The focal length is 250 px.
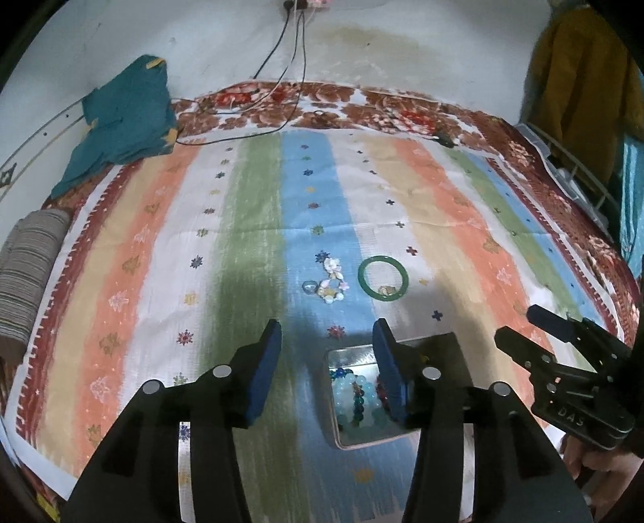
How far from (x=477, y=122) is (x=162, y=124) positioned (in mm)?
1223

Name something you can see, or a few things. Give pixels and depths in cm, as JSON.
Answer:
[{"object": "metal tin", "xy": [350, 354], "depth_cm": 23.2}]

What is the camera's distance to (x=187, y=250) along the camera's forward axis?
0.338 m

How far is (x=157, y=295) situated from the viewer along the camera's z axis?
287 millimetres

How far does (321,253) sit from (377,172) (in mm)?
278

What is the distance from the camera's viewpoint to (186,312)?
10.98 inches

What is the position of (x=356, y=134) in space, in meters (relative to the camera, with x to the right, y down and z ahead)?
(0.088, -0.384, 0.652)

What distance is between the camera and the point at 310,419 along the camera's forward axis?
0.722 ft

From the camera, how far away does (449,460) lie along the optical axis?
0.134 feet

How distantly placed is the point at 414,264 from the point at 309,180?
26.6 cm

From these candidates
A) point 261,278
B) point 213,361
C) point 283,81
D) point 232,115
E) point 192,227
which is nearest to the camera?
point 213,361

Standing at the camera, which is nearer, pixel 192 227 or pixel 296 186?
pixel 192 227

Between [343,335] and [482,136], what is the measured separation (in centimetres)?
101.8

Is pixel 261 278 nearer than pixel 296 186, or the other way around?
pixel 261 278

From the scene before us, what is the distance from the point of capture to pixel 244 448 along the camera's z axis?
7.47 inches

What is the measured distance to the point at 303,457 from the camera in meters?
0.192

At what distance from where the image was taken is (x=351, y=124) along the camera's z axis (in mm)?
689

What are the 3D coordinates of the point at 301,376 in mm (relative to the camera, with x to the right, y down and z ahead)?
(-27, 121, 251)
